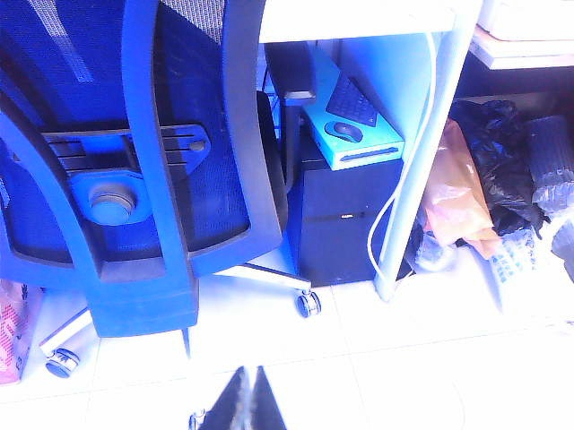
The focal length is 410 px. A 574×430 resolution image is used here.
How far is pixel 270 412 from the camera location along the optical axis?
81 mm

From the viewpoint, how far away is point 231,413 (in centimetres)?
8.0

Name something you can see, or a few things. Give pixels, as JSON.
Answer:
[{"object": "light blue keyboard-and-mouse box", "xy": [354, 130]}, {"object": "pale tiled floor", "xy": [448, 359]}, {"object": "desk leg", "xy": [421, 161]}]

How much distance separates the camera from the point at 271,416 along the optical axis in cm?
8.0

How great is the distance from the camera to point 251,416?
79 millimetres
